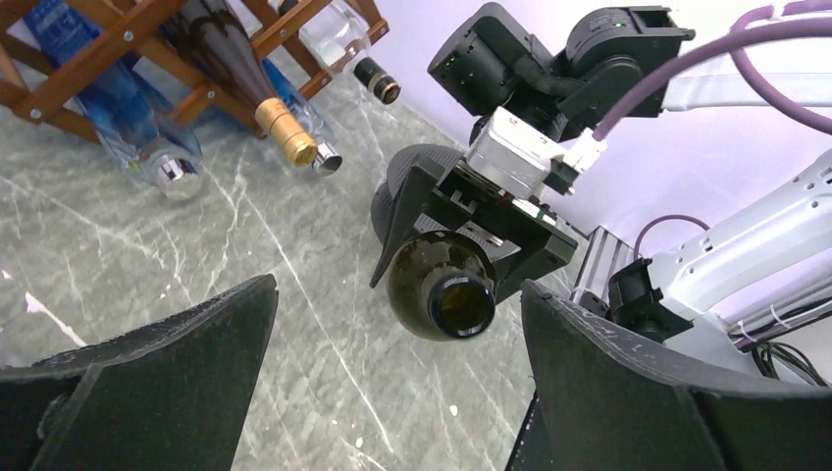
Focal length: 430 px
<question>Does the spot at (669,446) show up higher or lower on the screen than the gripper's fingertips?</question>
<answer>Lower</answer>
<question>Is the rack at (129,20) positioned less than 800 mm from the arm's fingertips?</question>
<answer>Yes</answer>
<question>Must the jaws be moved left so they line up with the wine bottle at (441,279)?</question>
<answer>No</answer>
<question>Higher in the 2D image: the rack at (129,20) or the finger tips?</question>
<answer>The rack at (129,20)</answer>
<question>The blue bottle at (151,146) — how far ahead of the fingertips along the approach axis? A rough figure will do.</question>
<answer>226 mm</answer>
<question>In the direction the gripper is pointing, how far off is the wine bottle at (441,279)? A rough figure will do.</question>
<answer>17 mm</answer>
